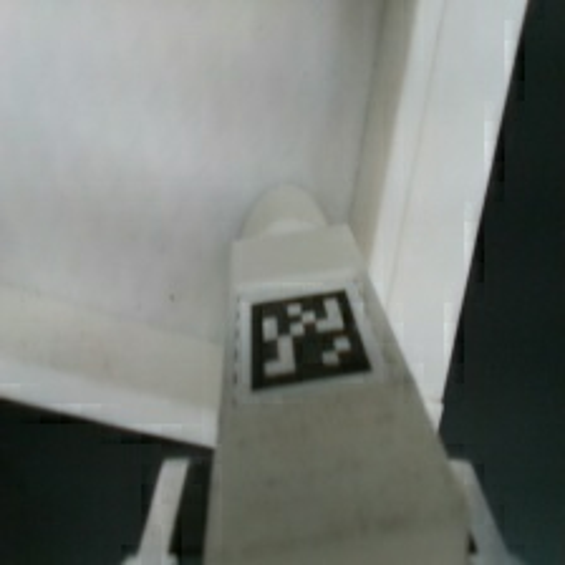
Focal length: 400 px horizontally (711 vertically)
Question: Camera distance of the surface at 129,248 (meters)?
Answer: 0.130 meters

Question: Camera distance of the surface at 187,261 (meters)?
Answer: 0.133 meters

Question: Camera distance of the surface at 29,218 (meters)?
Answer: 0.126 meters

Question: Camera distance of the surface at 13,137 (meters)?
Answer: 0.121 meters

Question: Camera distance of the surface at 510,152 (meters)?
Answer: 0.135 meters

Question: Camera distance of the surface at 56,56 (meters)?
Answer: 0.118 meters

